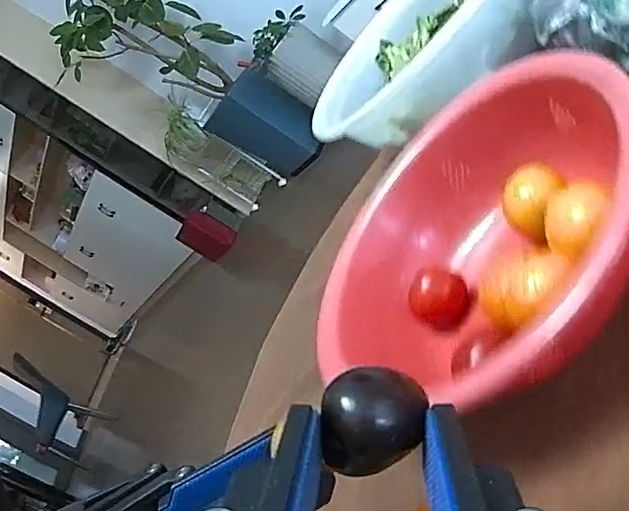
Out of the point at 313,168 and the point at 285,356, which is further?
the point at 313,168

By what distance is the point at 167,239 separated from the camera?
3844 millimetres

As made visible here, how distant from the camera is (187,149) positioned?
117.76 inches

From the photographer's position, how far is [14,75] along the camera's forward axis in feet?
9.486

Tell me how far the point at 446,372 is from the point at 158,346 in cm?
367.2

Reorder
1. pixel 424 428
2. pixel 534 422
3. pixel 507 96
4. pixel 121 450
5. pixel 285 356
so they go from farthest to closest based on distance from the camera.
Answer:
pixel 121 450 → pixel 285 356 → pixel 507 96 → pixel 534 422 → pixel 424 428

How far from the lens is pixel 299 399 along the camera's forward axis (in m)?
0.392

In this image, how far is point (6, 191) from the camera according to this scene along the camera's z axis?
159.92 inches

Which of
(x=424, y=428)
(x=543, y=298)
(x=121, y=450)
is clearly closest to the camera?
(x=424, y=428)

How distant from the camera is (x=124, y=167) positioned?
133.09 inches

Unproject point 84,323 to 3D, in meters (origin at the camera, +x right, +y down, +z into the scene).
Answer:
(-2.379, 0.668, 5.236)

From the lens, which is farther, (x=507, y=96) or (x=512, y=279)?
(x=507, y=96)

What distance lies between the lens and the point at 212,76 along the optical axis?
8.657 ft

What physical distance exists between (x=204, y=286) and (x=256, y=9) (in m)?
1.732

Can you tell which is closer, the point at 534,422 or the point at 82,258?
the point at 534,422

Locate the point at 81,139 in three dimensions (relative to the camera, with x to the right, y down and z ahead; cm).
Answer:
(-152.2, -75.6, 325.8)

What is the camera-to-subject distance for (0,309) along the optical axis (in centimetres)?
495.2

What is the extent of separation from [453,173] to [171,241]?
371.2cm

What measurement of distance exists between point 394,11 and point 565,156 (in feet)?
1.008

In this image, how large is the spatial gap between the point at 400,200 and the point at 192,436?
2.104 m

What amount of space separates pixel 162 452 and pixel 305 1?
7.244ft

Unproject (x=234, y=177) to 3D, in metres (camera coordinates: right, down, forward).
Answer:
(-0.473, -0.456, 3.168)

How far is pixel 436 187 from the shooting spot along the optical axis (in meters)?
0.315
